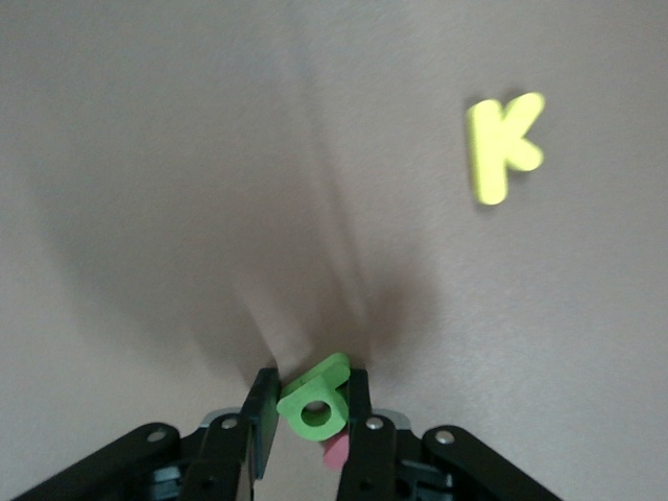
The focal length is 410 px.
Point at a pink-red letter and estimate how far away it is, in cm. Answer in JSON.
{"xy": [334, 452], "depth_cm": 15.3}
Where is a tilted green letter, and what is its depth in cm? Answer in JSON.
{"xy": [314, 401], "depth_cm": 15.6}
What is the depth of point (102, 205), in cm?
14.5
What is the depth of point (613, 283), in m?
0.144
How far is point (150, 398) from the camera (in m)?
0.159
